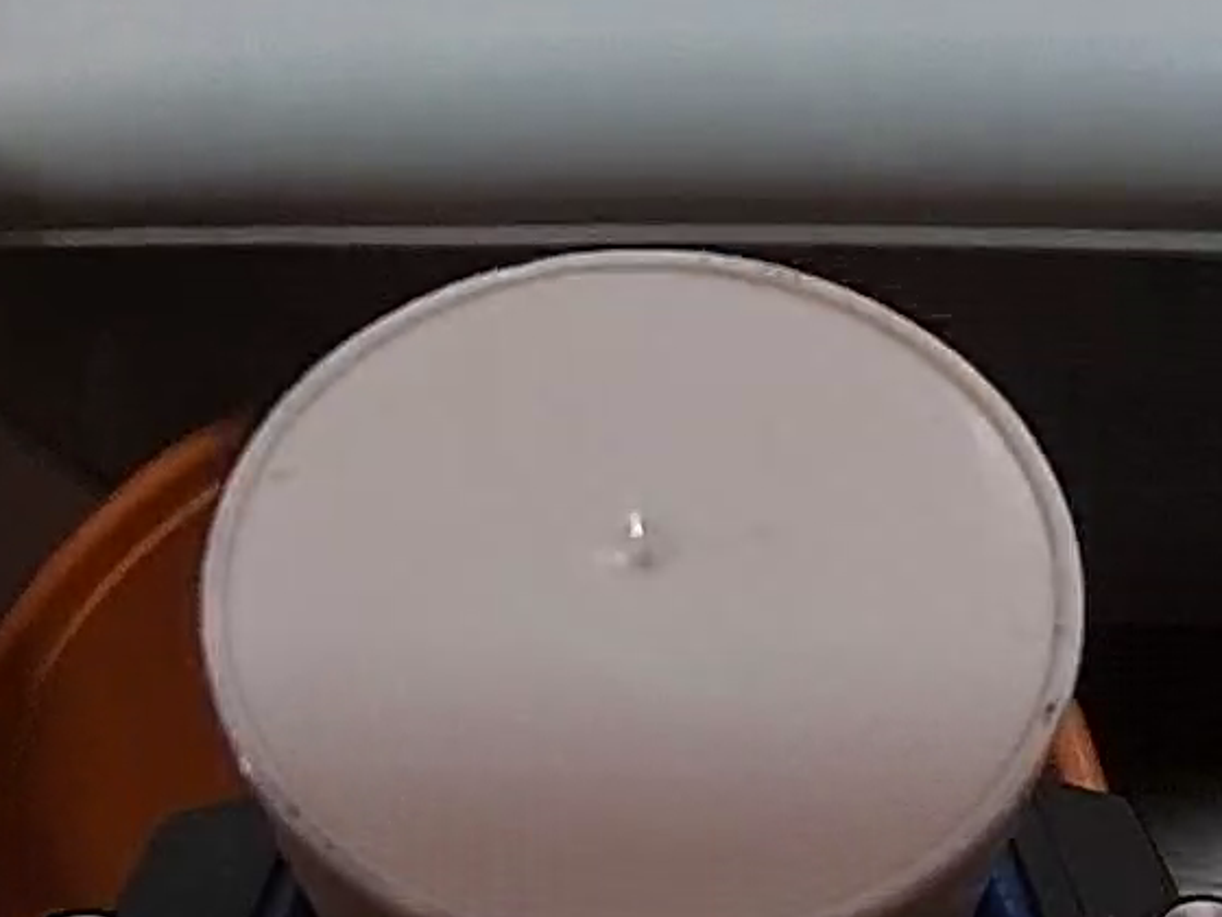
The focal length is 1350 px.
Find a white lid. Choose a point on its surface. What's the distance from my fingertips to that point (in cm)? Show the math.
Where the fingertips would meet: pixel (663, 731), depth ≈ 12.9 cm
White lid: pixel (642, 605), depth ≈ 6.9 cm
Forward = object depth - fingertip depth = 6.9 - 12.9 = -6.0 cm
Right of the fingertips ≈ -0.2 cm
Down from the fingertips ≈ -2.4 cm
Straight-line distance = √(forward² + right² + down²) = √((-6.0)² + (-0.2)² + (-2.4)²) = 6.5 cm
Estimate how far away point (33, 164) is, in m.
0.210
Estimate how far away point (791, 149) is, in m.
0.179
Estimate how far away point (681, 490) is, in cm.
7.5
